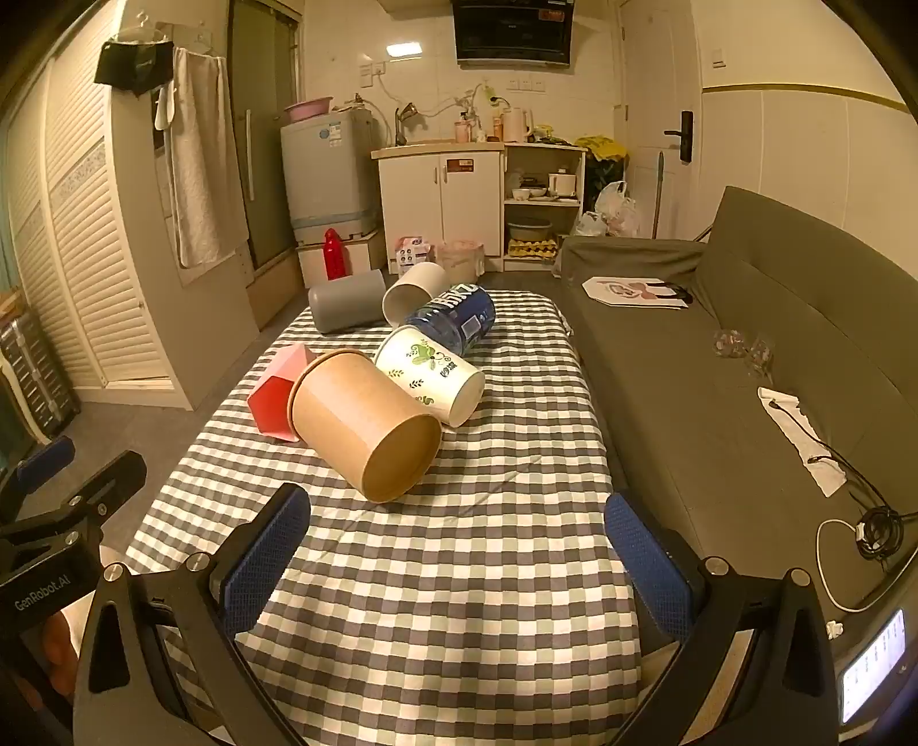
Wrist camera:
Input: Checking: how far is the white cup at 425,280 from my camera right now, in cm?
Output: Looks like 42.6 centimetres.
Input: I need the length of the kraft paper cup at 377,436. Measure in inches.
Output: About 4.5 inches.
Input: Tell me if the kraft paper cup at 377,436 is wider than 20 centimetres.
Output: no
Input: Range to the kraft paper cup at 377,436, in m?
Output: Approximately 0.203 metres.
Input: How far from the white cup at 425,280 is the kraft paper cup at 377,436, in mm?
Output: roughly 275 millimetres
